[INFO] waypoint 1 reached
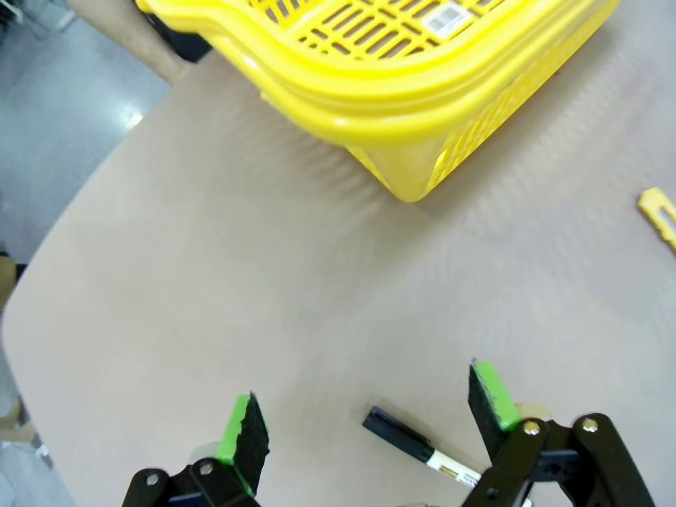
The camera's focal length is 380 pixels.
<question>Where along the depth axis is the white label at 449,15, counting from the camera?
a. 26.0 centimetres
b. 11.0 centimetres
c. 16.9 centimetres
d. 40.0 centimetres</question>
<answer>a.</answer>
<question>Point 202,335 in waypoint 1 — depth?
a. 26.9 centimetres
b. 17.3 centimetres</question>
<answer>a.</answer>
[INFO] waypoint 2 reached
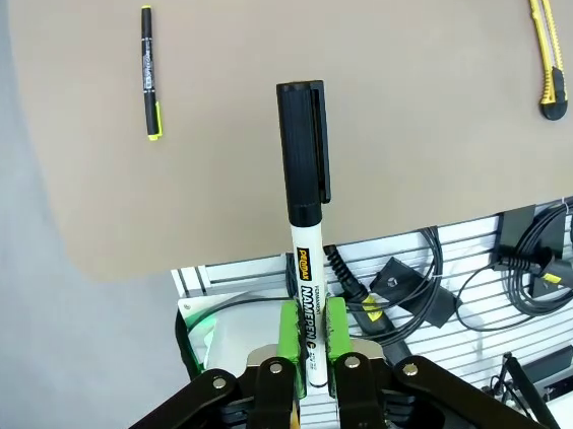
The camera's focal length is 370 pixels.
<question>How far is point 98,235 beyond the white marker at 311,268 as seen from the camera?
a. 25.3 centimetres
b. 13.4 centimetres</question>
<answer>a.</answer>
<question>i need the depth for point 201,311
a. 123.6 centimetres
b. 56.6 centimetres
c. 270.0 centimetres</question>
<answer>b.</answer>
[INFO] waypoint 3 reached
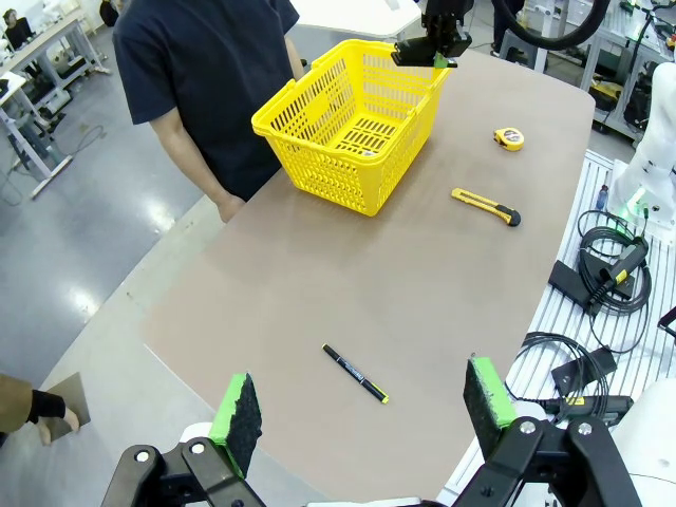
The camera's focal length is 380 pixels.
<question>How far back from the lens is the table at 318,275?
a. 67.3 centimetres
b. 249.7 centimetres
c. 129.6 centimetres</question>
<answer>a.</answer>
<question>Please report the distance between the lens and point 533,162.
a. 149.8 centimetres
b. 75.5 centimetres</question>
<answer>b.</answer>
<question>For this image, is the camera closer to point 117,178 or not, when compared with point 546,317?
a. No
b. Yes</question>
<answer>a.</answer>
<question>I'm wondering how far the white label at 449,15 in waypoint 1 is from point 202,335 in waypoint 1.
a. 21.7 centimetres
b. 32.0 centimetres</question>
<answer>b.</answer>
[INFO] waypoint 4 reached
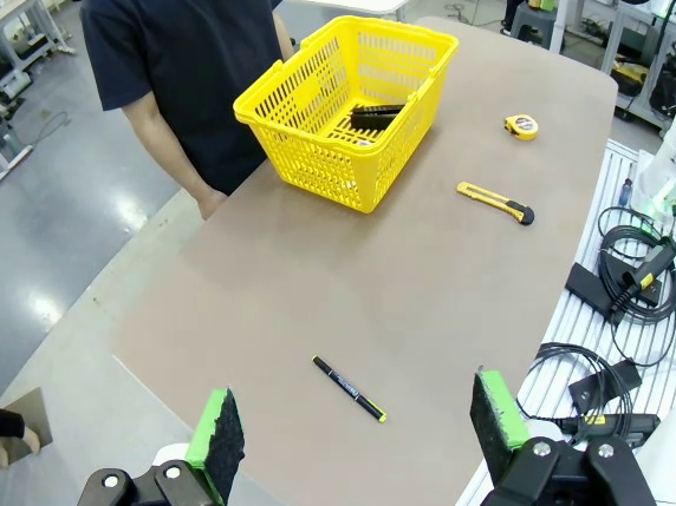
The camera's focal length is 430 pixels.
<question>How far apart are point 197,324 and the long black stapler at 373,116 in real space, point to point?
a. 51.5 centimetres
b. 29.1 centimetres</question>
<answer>a.</answer>
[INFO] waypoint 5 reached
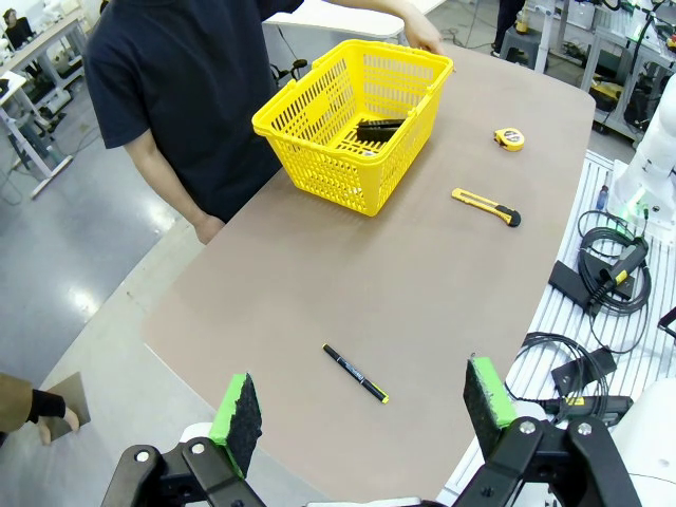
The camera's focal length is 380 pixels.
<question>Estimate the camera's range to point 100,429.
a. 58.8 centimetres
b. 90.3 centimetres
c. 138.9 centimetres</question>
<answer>c.</answer>
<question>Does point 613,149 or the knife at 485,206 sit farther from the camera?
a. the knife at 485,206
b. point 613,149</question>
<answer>b.</answer>
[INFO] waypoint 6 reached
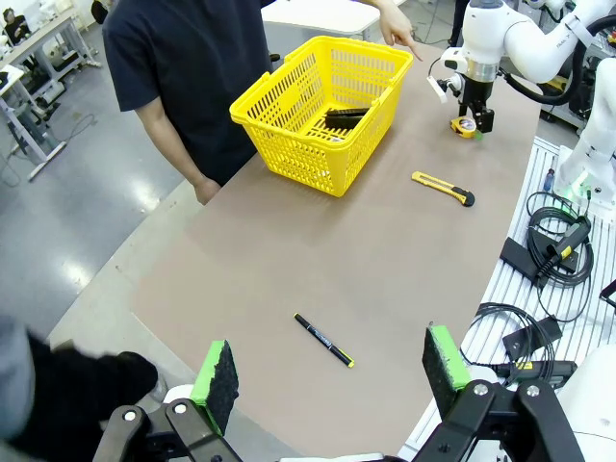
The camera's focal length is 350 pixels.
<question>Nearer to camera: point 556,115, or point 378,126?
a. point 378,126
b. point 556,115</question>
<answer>a.</answer>
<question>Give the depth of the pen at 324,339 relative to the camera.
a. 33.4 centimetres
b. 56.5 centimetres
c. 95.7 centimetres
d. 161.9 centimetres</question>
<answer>b.</answer>
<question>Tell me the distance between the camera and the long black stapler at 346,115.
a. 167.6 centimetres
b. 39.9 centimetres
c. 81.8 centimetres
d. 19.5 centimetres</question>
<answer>c.</answer>
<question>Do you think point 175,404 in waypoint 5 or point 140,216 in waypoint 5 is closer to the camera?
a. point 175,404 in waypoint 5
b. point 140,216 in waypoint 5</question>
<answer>a.</answer>
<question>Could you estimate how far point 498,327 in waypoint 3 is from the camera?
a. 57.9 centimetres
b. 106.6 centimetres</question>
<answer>a.</answer>
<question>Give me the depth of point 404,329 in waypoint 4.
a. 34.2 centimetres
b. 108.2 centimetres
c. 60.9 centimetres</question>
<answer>c.</answer>
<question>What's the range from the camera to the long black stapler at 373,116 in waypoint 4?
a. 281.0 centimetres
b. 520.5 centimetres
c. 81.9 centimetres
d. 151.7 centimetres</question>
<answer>c.</answer>
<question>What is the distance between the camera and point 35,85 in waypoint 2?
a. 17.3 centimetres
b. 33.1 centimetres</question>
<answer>b.</answer>
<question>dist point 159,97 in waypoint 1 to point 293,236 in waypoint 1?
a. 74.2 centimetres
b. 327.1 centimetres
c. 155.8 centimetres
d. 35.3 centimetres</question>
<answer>c.</answer>
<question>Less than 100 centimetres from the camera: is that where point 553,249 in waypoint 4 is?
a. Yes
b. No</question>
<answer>a.</answer>
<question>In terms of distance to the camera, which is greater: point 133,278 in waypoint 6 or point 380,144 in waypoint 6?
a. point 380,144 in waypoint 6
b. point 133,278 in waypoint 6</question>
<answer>b.</answer>
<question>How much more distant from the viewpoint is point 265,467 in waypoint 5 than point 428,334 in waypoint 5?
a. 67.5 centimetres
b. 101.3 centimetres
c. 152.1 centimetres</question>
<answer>a.</answer>
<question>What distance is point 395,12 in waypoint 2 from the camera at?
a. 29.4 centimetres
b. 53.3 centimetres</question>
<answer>a.</answer>
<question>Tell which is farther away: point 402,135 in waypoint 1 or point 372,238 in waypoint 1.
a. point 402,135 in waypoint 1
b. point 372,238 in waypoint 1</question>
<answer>b.</answer>
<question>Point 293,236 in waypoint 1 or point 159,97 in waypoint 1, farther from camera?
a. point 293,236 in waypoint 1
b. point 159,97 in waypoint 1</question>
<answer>b.</answer>
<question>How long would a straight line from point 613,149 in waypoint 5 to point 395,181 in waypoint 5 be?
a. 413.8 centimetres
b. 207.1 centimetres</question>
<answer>b.</answer>
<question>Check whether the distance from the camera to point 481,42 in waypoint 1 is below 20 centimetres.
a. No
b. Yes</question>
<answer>b.</answer>
